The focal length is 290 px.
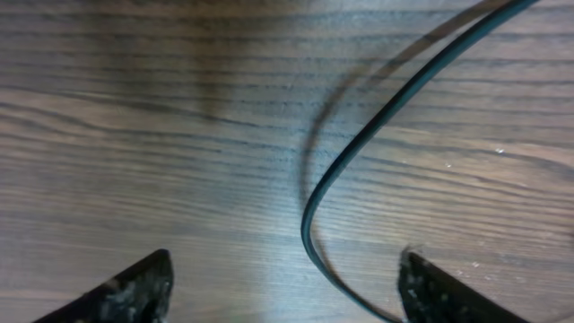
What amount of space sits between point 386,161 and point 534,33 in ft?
0.200

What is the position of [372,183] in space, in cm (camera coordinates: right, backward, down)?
(3.7, -12.8, 0.9)

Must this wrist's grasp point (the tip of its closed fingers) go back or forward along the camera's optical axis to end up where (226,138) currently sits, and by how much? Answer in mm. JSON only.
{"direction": "forward", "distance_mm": 20}

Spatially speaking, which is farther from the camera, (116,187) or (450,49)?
(116,187)

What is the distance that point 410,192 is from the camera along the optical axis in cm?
13.1

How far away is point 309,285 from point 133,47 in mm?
164

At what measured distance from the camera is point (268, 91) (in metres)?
0.101

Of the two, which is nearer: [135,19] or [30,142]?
[135,19]

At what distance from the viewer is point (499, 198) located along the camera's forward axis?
13.1 centimetres

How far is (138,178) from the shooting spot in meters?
0.131

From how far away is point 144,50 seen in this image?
0.307 feet

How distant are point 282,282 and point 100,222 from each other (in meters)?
0.111

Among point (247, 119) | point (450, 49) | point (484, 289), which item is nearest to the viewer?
point (450, 49)

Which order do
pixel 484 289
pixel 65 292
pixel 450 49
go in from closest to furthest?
pixel 450 49, pixel 484 289, pixel 65 292

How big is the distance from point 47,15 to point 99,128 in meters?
0.041

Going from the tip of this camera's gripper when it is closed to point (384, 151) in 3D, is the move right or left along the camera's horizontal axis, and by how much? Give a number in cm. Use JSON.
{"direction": "right", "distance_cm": 3.9}

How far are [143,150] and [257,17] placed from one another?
0.072 meters

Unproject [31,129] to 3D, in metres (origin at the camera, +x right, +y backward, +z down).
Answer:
(-0.103, -0.115, -0.013)

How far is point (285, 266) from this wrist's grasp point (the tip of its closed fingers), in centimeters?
8.4

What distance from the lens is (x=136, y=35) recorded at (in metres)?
0.091

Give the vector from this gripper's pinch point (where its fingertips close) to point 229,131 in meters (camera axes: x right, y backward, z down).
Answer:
(-0.022, -0.017, -0.045)

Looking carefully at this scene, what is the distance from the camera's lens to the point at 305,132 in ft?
0.367

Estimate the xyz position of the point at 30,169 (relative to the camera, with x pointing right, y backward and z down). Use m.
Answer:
(-0.116, -0.129, 0.003)

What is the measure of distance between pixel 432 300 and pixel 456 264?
115 millimetres

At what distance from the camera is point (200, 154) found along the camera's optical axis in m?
0.121

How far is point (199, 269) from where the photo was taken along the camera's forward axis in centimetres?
18.0

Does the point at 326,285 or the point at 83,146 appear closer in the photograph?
the point at 83,146
